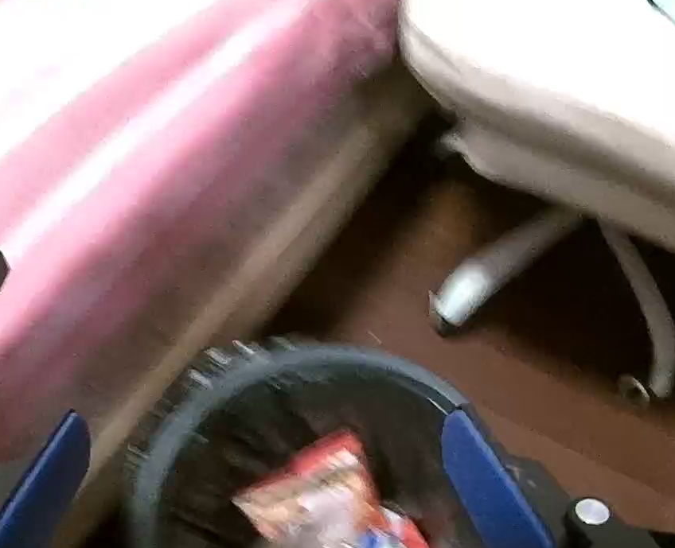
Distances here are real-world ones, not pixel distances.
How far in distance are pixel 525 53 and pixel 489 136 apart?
0.091 m

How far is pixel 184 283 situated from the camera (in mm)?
422

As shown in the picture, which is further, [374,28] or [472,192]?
[472,192]

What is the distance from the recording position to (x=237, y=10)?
0.397 metres

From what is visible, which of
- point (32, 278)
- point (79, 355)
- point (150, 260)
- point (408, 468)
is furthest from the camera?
point (408, 468)

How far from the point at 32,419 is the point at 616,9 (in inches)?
25.56

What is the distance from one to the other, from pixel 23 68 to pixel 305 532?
0.520 meters

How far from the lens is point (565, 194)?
0.405 meters

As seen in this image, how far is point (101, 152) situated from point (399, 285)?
0.545 meters

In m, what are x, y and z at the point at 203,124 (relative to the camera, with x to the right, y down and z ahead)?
(-0.106, -0.122, 0.375)

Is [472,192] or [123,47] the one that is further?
[472,192]

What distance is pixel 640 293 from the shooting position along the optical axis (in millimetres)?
605

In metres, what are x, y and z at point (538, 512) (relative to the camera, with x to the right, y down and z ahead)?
(0.037, 0.042, 0.075)

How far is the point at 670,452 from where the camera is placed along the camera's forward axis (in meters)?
0.579

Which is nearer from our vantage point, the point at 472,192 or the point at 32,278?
the point at 32,278

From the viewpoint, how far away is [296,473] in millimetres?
453

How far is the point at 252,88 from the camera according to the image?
1.329 ft

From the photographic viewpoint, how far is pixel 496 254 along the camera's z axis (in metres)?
0.662

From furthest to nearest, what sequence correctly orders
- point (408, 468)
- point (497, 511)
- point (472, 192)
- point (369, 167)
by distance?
point (472, 192), point (369, 167), point (408, 468), point (497, 511)

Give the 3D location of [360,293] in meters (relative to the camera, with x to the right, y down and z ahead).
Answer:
(0.038, 0.030, 0.781)

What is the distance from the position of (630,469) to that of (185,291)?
0.641m

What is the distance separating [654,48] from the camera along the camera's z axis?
1.092 feet

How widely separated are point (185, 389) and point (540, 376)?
522 mm
